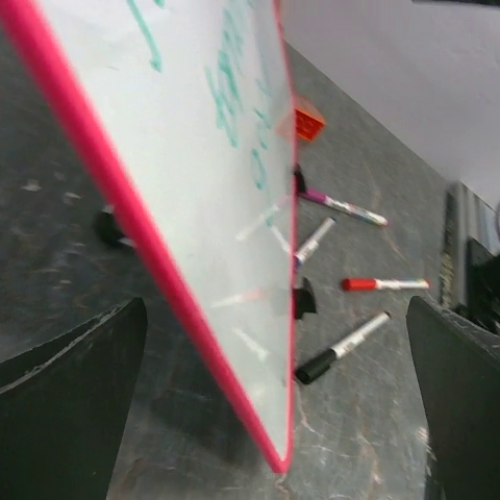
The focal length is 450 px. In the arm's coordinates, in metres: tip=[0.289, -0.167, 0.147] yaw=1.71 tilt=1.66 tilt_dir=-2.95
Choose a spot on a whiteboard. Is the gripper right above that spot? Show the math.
Whiteboard: pixel (160, 72)
Going straight down, the gripper lands at: (232, 357)
Error right in the picture ≈ -0.061 m
Error up in the picture ≈ 0.040 m
Picture right, in the arm's axes = (cos(yaw), sin(yaw)) = (cos(1.71), sin(1.71)) = (-0.139, 0.990)
Picture up, in the arm's axes = (-sin(yaw), cos(yaw)) = (-0.990, -0.139)
Move = error right × picture right + error up × picture up = -0.061 × (-0.139, 0.990) + 0.040 × (-0.990, -0.139) = (-0.031, -0.066) m
New position = tip + move = (0.289, -0.167) + (-0.031, -0.066) = (0.258, -0.233) m
Length of the move = √((-0.031)² + (-0.066)²) = 0.073 m
Lined up (within 0.02 m)? 0.073 ≥ 0.02, so no
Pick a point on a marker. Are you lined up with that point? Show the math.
Marker: pixel (314, 369)
Going straight down, the gripper lands at: (232, 357)
Error right in the picture ≈ 0.108 m
Error up in the picture ≈ 0.081 m, ignoring height (the point only appears below the landing spot because of the viewpoint)
Picture right, in the arm's axes = (cos(yaw), sin(yaw)) = (cos(1.71), sin(1.71)) = (-0.139, 0.990)
Picture up, in the arm's axes = (-sin(yaw), cos(yaw)) = (-0.990, -0.139)
Move = error right × picture right + error up × picture up = 0.108 × (-0.139, 0.990) + 0.081 × (-0.990, -0.139) = (-0.095, 0.096) m
New position = tip + move = (0.289, -0.167) + (-0.095, 0.096) = (0.194, -0.071) m
Length of the move = √((-0.095)² + 0.096²) = 0.135 m
Lined up (within 0.02 m)? 0.135 ≥ 0.02, so no
